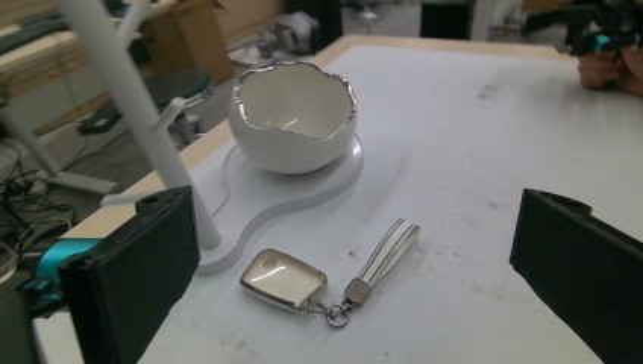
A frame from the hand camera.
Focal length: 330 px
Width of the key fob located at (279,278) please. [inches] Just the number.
1.6
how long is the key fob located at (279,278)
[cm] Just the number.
6.3
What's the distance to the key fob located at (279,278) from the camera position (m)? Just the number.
0.262
